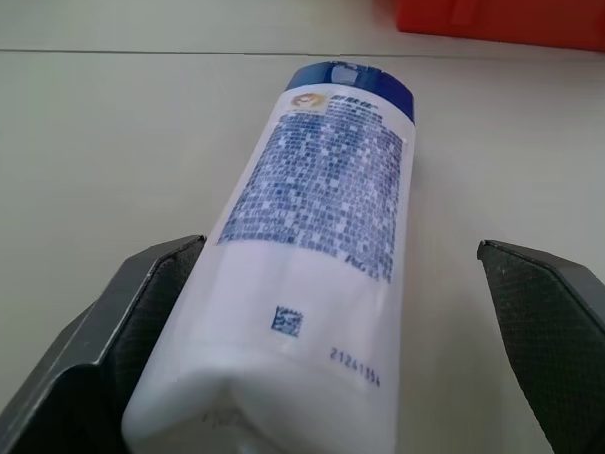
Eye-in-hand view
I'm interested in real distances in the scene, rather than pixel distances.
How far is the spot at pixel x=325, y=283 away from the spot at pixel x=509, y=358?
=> 4.4 cm
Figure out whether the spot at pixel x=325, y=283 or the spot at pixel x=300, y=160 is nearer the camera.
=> the spot at pixel x=325, y=283
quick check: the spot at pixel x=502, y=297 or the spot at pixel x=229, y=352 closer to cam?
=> the spot at pixel x=229, y=352
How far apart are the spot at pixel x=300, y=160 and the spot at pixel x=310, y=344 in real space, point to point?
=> 4.7 cm
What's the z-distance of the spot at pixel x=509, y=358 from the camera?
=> 8.1 cm
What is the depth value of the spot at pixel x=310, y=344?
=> 6.5 cm
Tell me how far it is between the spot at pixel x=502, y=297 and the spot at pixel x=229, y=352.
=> 6.1 cm
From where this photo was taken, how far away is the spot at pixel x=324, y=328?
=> 6.7 cm
